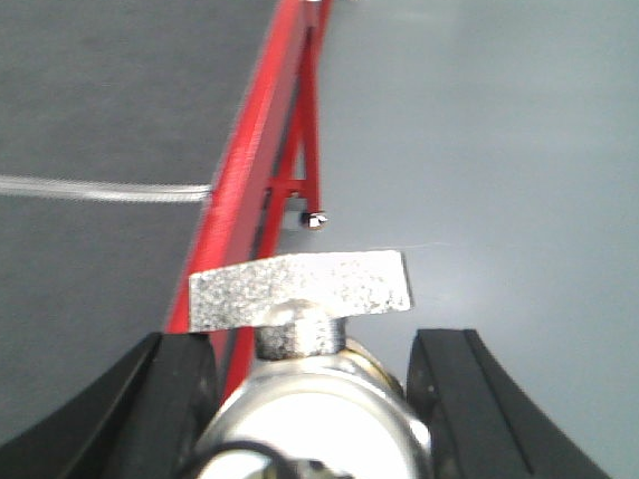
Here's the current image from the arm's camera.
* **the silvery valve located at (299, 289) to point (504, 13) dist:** 2313 mm.
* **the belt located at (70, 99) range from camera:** 710 mm.
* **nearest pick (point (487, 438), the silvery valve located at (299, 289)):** Point (487, 438).
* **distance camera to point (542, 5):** 2133 mm.
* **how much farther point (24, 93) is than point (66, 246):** 125 mm.
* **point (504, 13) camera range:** 2130 mm.
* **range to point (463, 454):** 86 mm.
